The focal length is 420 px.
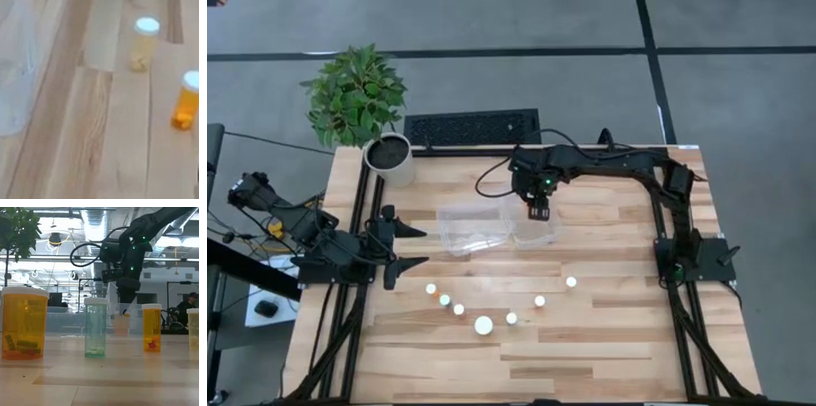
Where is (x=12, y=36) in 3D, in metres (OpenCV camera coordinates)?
(-0.115, -0.082, 0.542)

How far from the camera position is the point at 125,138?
0.44 metres

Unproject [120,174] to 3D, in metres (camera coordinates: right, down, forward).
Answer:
(0.018, 0.071, 0.406)

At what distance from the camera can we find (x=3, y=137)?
0.42 metres

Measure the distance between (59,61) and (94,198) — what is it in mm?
197

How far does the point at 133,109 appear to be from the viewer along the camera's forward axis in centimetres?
47.4

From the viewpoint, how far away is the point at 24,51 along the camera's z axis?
0.52 m

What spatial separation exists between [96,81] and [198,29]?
0.20 meters

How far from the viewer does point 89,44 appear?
21.75 inches

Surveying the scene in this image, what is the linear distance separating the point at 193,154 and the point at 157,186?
60mm

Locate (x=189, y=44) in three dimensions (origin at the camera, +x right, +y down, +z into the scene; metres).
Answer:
(0.118, -0.074, 0.582)

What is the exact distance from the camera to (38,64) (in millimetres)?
508

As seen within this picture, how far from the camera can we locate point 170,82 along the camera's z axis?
518 mm

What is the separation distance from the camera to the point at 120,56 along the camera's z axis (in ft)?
1.78

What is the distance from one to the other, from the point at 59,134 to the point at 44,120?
2.4cm

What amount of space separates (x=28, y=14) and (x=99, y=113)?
0.685 feet

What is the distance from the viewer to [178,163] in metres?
0.43

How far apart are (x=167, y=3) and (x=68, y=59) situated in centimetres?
21.9
